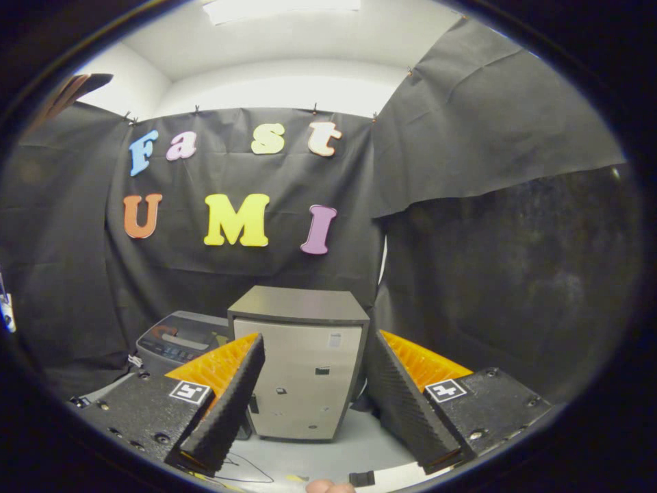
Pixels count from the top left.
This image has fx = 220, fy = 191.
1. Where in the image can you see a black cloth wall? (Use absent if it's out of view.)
x=493, y=259
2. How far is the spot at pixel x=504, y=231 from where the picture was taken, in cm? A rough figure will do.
Roughly 41 cm
